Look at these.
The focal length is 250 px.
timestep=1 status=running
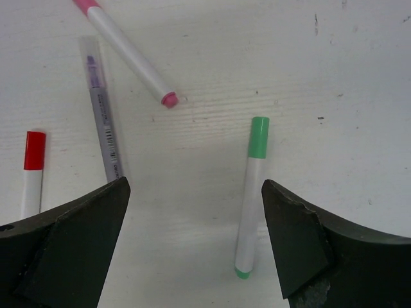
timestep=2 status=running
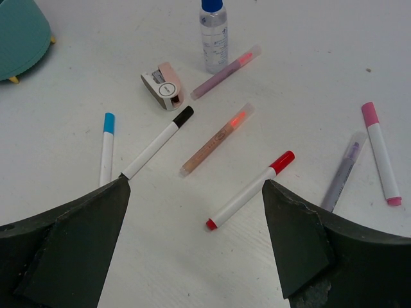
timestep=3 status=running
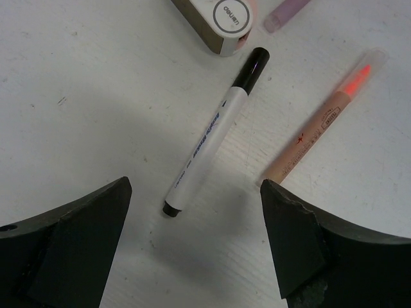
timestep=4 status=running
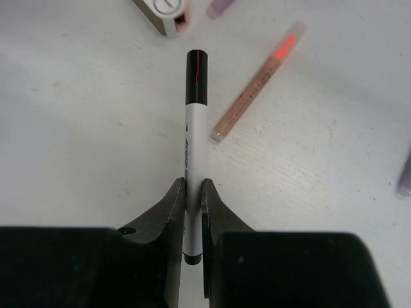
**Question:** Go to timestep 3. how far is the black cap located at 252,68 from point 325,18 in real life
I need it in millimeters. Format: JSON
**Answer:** {"estimate_mm": 65}

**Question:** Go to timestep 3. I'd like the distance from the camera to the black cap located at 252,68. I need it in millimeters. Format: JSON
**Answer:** {"estimate_mm": 163}

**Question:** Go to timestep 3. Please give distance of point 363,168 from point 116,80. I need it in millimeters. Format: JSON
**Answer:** {"estimate_mm": 179}

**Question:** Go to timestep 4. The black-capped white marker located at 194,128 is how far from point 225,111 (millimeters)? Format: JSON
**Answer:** {"estimate_mm": 79}

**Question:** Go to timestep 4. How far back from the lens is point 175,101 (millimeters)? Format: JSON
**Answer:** {"estimate_mm": 209}

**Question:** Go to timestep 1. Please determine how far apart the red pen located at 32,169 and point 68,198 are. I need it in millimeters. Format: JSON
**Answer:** {"estimate_mm": 35}

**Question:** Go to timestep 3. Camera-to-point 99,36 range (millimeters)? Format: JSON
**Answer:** {"estimate_mm": 165}

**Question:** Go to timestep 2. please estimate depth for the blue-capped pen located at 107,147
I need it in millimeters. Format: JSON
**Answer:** {"estimate_mm": 308}

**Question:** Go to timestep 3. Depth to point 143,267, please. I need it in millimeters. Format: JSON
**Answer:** {"estimate_mm": 167}

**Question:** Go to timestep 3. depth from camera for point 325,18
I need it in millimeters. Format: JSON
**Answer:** {"estimate_mm": 171}

